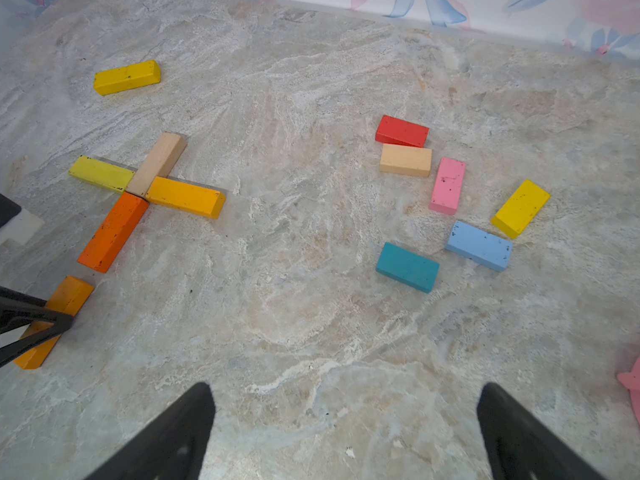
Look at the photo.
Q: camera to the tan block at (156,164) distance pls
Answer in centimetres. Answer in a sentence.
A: The tan block at (156,164) is at a depth of 35.7 centimetres.
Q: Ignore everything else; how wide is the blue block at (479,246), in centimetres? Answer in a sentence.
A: The width across the blue block at (479,246) works out to 3.2 centimetres.
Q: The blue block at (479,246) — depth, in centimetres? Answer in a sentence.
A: Along the camera's viewing axis, the blue block at (479,246) is 29.8 centimetres out.
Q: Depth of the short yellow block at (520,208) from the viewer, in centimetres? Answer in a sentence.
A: Relative to the camera, the short yellow block at (520,208) sits at a depth of 30.9 centimetres.
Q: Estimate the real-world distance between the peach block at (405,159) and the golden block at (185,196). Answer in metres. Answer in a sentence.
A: A straight line from the peach block at (405,159) to the golden block at (185,196) would be 0.265 metres long.
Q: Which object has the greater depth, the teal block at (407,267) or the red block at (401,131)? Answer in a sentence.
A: Looking at the teal block at (407,267) and the red block at (401,131), the one further back is the red block.
